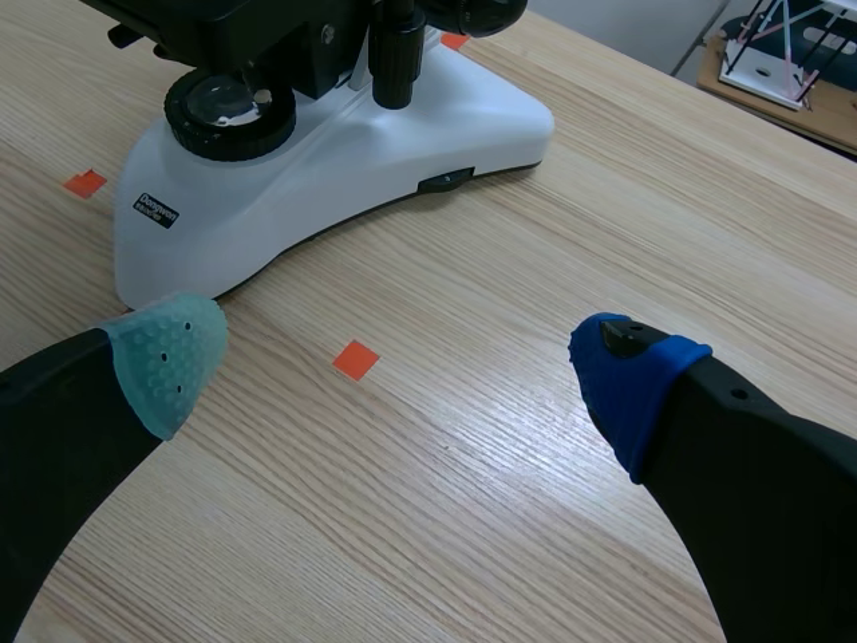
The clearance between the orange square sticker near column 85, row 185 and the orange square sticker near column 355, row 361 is 0.196 m.
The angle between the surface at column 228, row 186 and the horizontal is 30 degrees.
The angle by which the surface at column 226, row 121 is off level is 4 degrees.
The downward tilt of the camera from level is 60 degrees.
